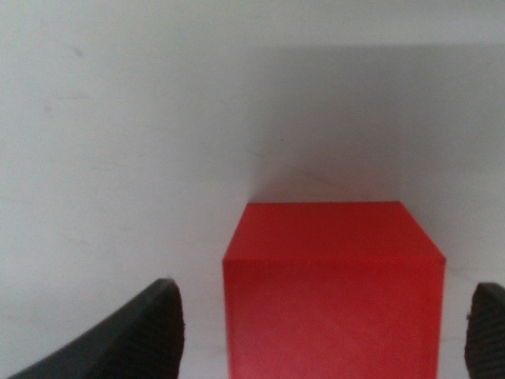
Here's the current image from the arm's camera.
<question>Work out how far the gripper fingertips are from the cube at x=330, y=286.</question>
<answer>Approx. 2.0 cm.</answer>
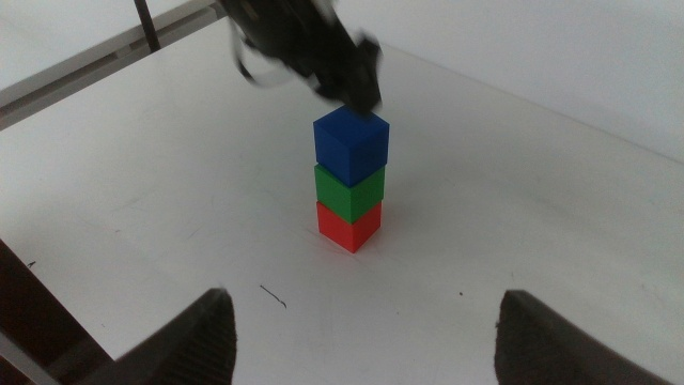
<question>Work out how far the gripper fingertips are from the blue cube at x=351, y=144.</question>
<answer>Approx. 29.8 cm.</answer>
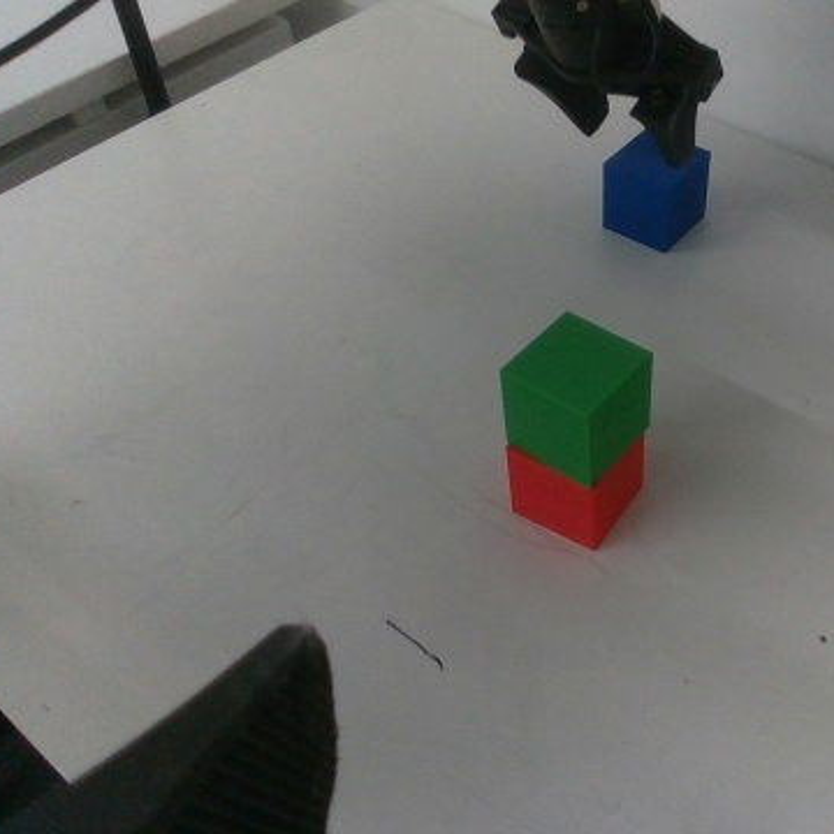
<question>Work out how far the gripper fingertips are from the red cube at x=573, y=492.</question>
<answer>Approx. 37.4 cm.</answer>
